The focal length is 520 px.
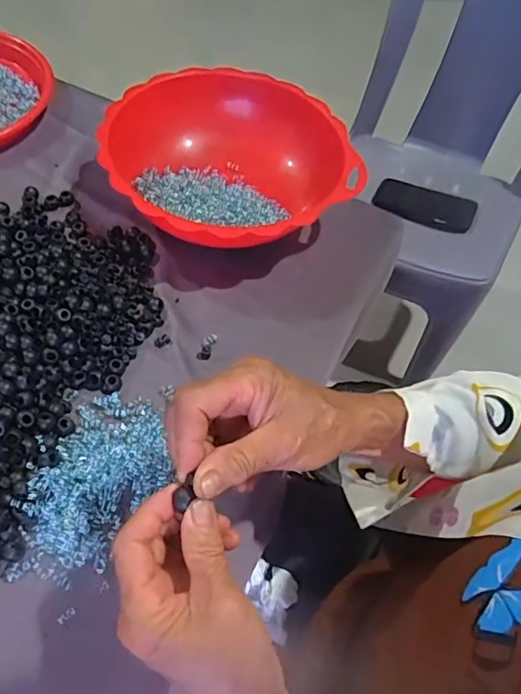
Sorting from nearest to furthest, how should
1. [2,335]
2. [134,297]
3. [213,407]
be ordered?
[213,407], [2,335], [134,297]

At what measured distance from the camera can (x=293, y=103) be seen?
0.58 m

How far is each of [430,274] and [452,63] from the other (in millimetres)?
606

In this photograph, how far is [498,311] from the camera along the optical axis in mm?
1307

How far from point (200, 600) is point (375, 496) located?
22.3 cm

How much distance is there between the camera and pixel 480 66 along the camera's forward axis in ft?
3.92

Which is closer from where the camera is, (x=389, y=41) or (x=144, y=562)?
(x=144, y=562)

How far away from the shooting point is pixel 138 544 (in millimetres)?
250

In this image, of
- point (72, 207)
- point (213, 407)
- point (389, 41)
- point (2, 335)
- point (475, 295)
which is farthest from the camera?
point (389, 41)

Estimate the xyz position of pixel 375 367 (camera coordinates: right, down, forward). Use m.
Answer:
(0.238, 0.049, 1.152)

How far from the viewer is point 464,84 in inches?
49.76

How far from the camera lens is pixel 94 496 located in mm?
371

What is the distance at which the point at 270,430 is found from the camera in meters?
0.28

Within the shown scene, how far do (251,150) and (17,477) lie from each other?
0.43 metres

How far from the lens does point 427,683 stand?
0.869ft

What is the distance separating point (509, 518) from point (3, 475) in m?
0.33

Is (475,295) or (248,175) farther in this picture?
(475,295)

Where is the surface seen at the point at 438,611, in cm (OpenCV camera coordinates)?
(9.7, 14.8, 29.6)

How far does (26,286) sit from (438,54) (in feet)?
3.53

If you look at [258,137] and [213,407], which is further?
[258,137]

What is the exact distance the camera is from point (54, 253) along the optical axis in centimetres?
48.0

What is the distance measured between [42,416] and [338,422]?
24.0cm

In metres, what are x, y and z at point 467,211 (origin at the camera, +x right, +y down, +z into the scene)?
(0.350, -0.229, 0.975)
